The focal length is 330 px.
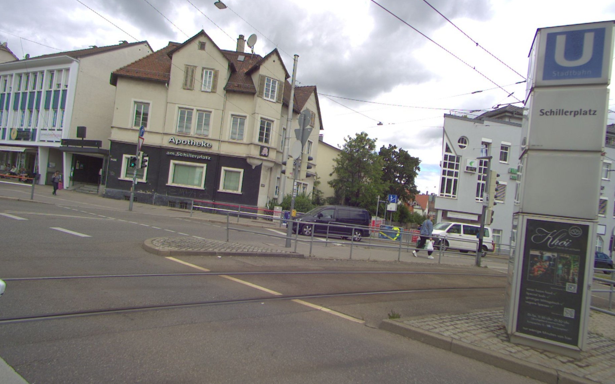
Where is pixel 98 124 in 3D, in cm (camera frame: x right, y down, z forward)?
(-1797, -556, 2874)

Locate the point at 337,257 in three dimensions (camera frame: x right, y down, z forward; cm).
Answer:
(86, 178, 924)

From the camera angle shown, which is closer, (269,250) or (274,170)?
(269,250)

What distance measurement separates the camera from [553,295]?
372 cm

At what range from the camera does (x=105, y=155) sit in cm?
2467

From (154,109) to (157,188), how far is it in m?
5.56

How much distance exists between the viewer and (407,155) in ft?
167

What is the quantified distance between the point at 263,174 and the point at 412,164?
107 ft

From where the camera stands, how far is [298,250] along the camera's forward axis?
9918mm

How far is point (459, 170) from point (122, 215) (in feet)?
79.6

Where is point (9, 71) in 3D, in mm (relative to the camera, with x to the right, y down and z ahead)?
(-27218, -10571, 30857)

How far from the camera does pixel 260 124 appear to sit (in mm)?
24577

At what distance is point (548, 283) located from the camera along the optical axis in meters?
3.76

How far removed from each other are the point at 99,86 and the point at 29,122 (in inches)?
287

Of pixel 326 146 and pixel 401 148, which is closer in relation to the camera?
pixel 326 146

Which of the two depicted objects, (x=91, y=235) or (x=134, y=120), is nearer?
(x=91, y=235)

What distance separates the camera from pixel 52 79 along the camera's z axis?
28.6 metres

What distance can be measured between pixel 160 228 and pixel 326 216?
10.1 m

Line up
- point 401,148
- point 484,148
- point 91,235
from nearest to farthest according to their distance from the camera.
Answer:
point 91,235 → point 484,148 → point 401,148

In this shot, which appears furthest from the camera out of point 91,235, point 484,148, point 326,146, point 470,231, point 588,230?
point 326,146

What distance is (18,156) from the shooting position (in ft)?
99.5

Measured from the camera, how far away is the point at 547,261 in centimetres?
380

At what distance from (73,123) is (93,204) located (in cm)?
1302
